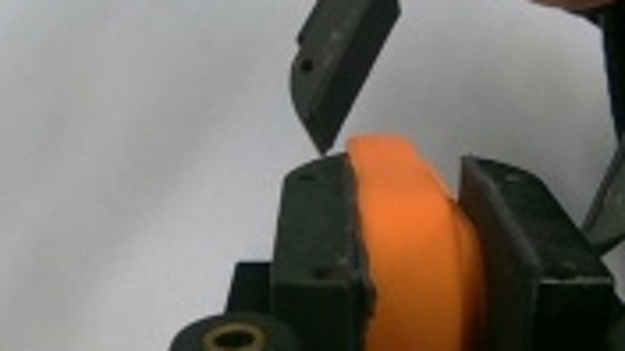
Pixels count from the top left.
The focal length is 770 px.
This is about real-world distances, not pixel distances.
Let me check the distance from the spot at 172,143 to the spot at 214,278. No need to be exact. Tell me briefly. Estimated: 6 centimeters.
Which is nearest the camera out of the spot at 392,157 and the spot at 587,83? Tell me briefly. Pretty sure it's the spot at 392,157.
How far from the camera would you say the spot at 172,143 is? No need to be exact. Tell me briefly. I'd say 30 centimeters.
